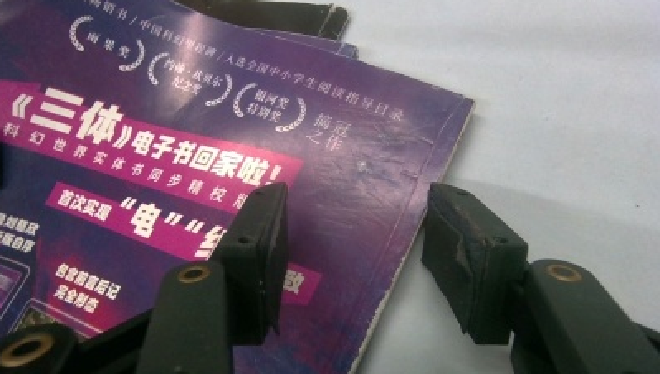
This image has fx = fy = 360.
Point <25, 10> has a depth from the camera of 16.0 cm.
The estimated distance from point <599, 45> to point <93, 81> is 18.4 cm.
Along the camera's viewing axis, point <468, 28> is 12.9 cm out.
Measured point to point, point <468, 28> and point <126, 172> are 13.5 cm apart.
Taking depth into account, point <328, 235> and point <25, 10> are 17.4 cm apart.
